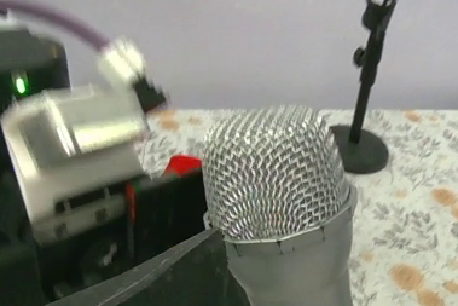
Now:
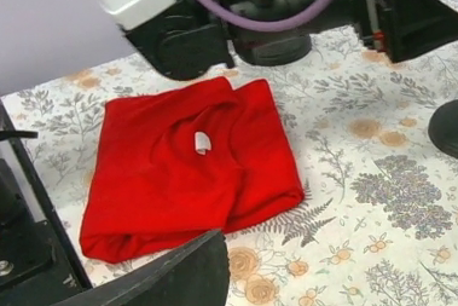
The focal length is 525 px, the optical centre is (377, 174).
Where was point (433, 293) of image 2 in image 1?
out of view
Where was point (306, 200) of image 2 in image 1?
out of view
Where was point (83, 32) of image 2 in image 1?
[185, 74]
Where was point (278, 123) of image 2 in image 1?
hidden
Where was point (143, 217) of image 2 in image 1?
hidden
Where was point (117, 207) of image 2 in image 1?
hidden
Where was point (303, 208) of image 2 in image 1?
out of view
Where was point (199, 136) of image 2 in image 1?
hidden
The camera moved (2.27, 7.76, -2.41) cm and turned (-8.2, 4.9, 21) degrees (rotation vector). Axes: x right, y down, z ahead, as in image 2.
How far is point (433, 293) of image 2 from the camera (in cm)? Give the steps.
In image 1: out of view, so can't triangulate
Estimated depth ≈ 45.8 cm
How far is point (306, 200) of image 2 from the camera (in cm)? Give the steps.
In image 1: out of view, so can't triangulate
Estimated depth ≈ 54.7 cm
